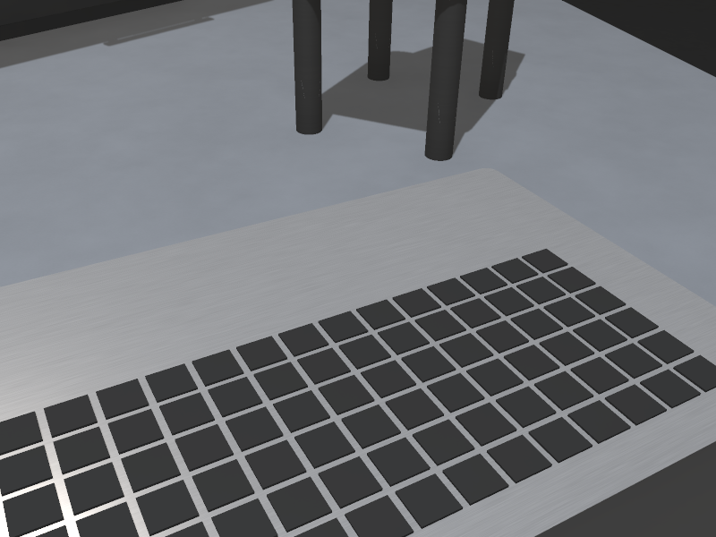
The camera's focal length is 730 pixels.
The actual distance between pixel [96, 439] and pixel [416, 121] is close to 36.2 cm.
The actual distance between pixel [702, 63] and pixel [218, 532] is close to 413.6 cm.
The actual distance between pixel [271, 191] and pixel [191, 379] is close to 18.7 cm.
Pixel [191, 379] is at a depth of 28.7 cm.
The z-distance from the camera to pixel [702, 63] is 377.0 cm.
